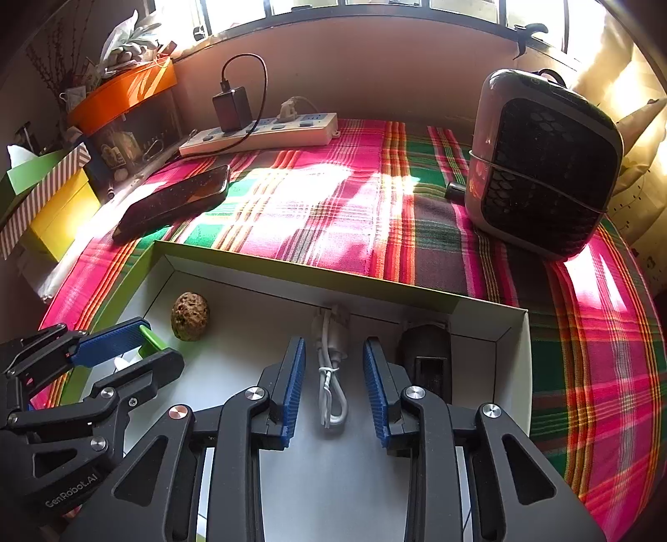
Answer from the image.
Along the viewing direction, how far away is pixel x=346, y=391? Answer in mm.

approximately 120mm

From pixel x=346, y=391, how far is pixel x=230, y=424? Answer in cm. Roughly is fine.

approximately 7cm

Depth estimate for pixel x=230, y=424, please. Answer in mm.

approximately 62mm

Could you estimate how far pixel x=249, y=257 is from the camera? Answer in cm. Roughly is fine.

approximately 14cm

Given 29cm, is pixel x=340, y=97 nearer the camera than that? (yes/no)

no

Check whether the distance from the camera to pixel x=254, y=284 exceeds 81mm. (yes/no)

yes

